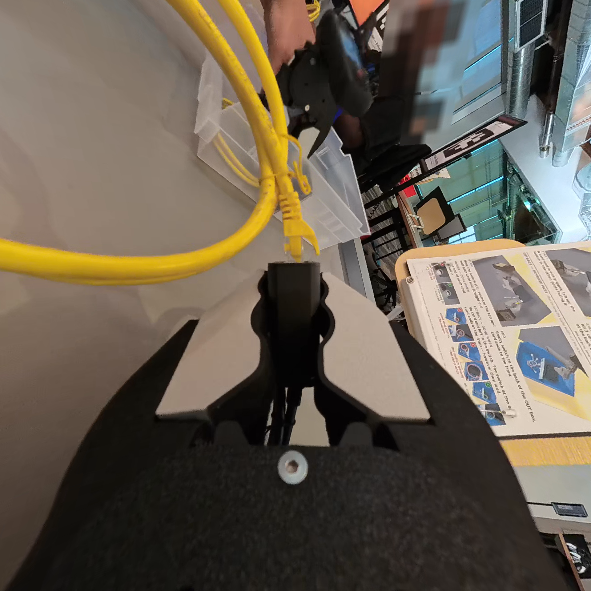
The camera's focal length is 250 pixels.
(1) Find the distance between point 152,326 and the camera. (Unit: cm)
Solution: 19.2 cm
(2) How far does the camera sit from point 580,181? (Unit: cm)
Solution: 376.0 cm
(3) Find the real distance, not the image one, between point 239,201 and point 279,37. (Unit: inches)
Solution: 7.7 in
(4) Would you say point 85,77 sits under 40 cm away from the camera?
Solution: yes
